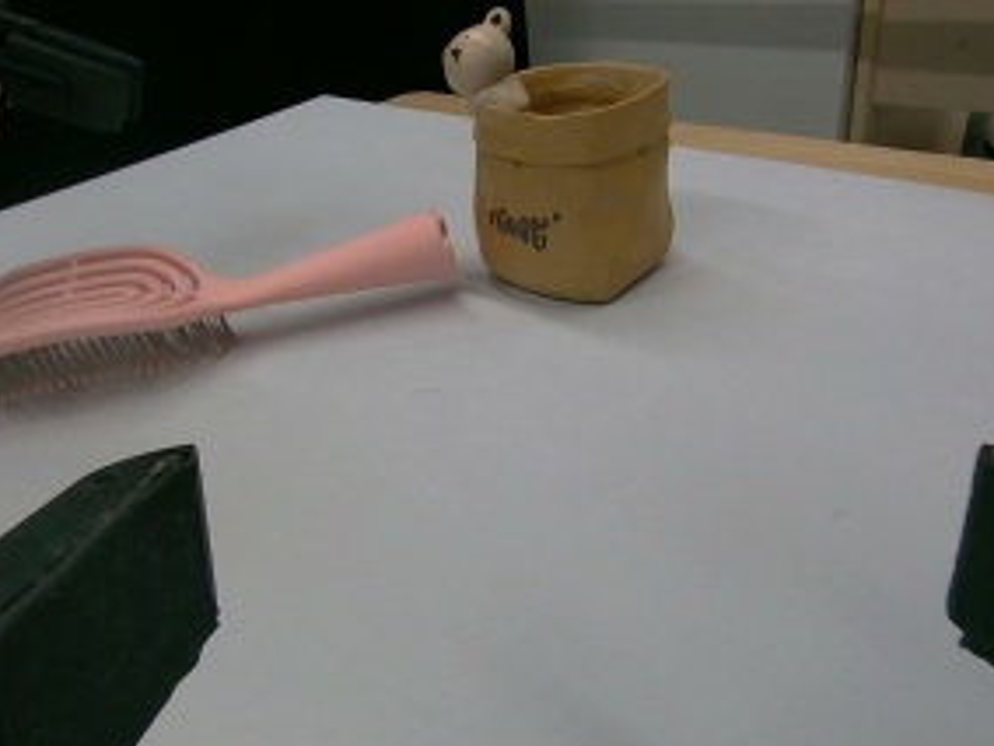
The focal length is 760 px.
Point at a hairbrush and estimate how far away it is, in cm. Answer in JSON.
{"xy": [169, 299], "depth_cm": 31.0}
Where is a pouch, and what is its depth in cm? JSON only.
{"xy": [575, 173], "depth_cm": 27.8}
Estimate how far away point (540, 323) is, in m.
0.30
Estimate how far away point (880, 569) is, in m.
0.18
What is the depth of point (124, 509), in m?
0.07
